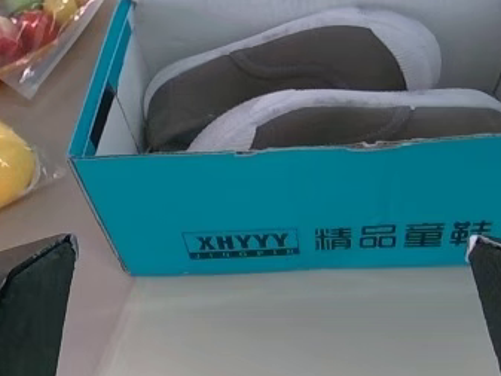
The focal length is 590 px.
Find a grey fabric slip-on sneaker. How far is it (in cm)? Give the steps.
Position in the image: (342, 48)
Edges: (144, 108), (432, 35)
Span in the image = √((432 - 144)² + (108 - 35)²) = 297 px
Actual span ≈ 15.1 cm
Distance from the camera = focal length × actual span / span in the image = 590 × 15.1 / 297 = 30.0 cm
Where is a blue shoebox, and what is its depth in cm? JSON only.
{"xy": [372, 204], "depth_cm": 24.1}
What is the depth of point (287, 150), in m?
0.220
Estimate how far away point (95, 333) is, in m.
0.284
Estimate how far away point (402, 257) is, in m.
0.268
